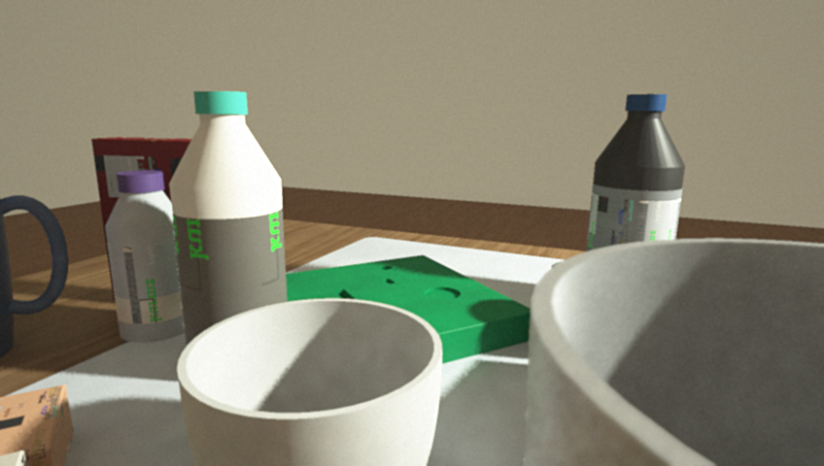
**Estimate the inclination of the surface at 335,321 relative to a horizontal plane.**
approx. 88°

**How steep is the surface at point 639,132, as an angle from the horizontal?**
approx. 59°

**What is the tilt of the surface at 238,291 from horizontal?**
approx. 90°

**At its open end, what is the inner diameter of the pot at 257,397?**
approx. 103 millimetres

